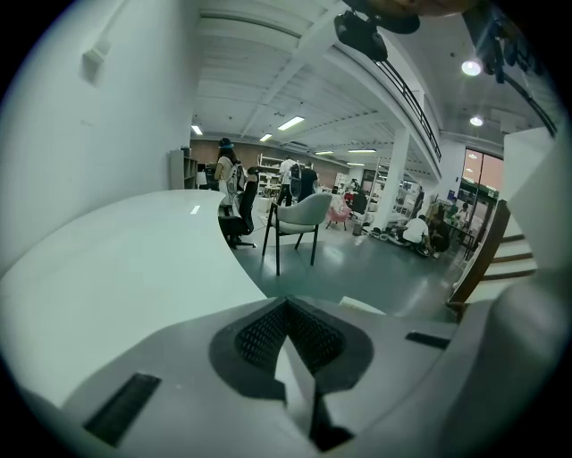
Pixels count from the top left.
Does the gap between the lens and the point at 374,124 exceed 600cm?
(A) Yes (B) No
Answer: (B)
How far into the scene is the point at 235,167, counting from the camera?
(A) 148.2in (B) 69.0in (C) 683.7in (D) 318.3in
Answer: (B)
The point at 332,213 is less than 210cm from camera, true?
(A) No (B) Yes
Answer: (A)
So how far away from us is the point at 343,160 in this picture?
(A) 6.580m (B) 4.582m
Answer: (B)
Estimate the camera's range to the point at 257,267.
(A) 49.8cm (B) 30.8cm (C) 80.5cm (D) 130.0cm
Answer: (D)
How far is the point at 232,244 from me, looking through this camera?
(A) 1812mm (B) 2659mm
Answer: (A)
